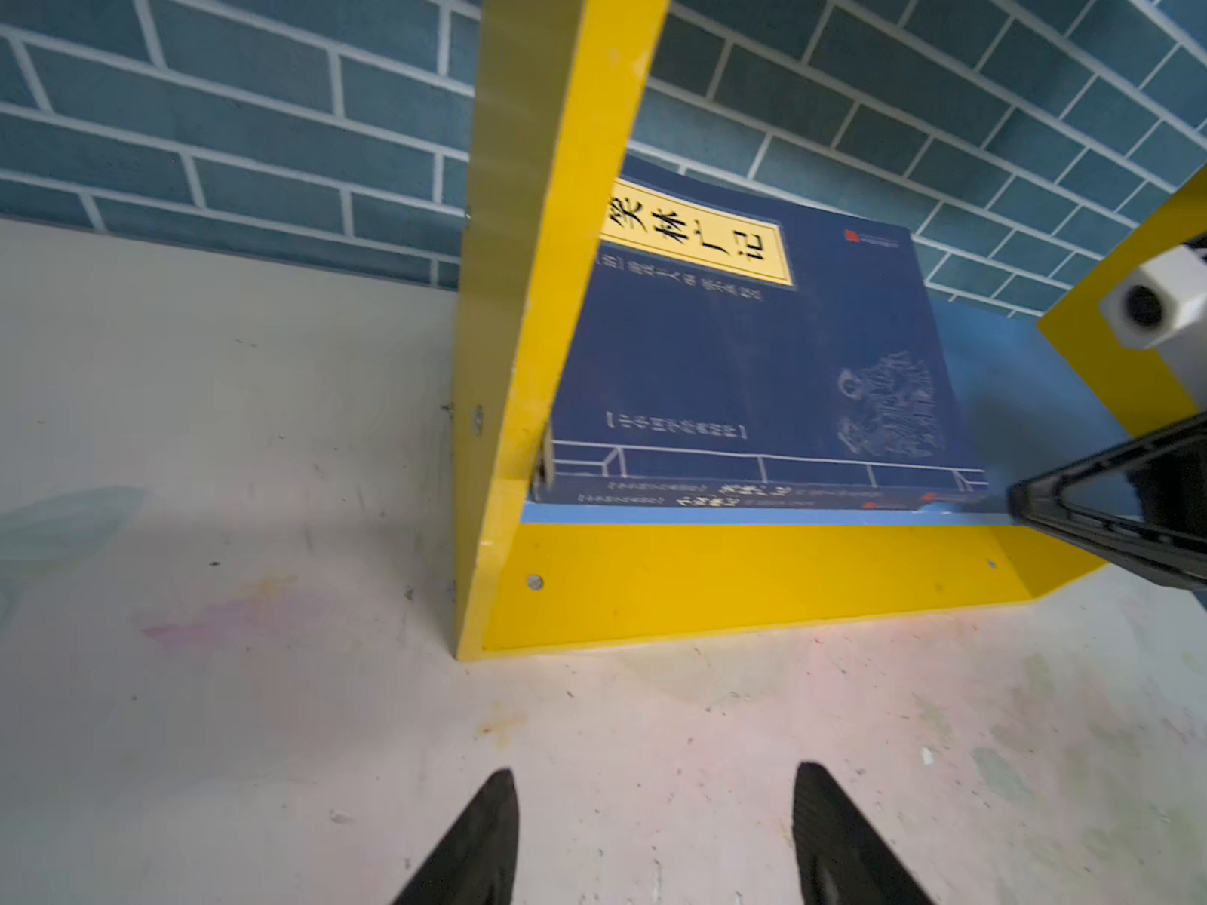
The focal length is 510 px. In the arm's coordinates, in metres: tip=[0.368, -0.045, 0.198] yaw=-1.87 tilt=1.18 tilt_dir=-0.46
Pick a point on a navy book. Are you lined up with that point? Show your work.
Navy book: at (757, 385)
Where the gripper would land, going straight down: (495, 878)
Offset right in the picture ≈ 0.041 m
Offset up in the picture ≈ 0.122 m
Picture right, in the arm's axes = (cos(yaw), sin(yaw)) = (cos(-1.87), sin(-1.87)) = (-0.295, -0.956)
Picture up, in the arm's axes = (-sin(yaw), cos(yaw)) = (0.956, -0.295)
Move = offset right * picture right + offset up * picture up = 0.041 * (-0.295, -0.956) + 0.122 * (0.956, -0.295) = (0.105, -0.075) m
Target = tip + move = (0.368, -0.045) + (0.105, -0.075) = (0.473, -0.120) m
Distance to move = sqrt(0.105^2 + (-0.075)^2) = 0.129 m
Lined up (within 0.02 m)? 0.129 >= 0.02, so no
